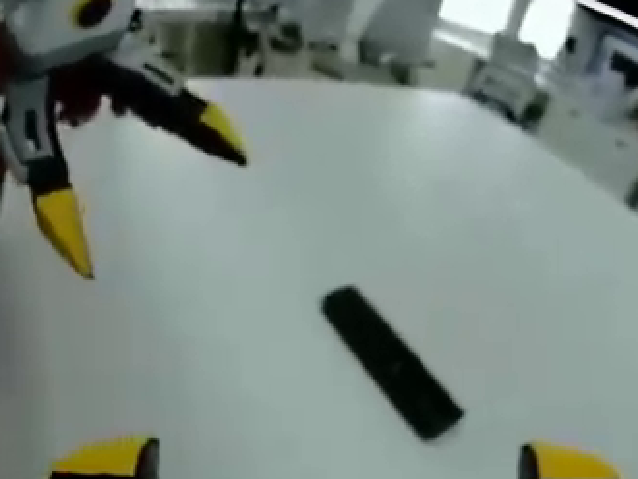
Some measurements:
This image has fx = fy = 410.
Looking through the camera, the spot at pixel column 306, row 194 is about 19.4 in away.
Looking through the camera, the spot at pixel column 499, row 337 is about 14.3 in away.
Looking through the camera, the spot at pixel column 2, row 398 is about 8.0 in away.
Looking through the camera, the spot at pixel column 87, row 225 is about 14.3 in away.
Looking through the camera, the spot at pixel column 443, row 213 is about 21.0 in away.
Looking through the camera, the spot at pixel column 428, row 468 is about 9.6 in away.
